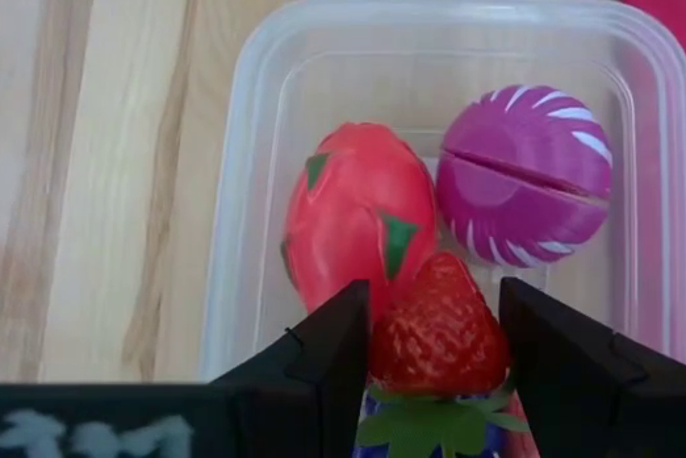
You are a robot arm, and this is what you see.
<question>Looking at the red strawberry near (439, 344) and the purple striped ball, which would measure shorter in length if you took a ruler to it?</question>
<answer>The red strawberry.</answer>
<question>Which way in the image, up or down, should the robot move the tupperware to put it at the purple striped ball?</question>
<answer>Down.</answer>
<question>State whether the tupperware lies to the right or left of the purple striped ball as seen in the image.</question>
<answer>Left.</answer>
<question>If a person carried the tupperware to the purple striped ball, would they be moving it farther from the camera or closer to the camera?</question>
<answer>Closer.</answer>
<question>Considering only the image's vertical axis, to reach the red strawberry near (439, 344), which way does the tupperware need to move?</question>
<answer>Down.</answer>
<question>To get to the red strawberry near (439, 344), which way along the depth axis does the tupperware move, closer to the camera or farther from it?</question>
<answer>Closer.</answer>
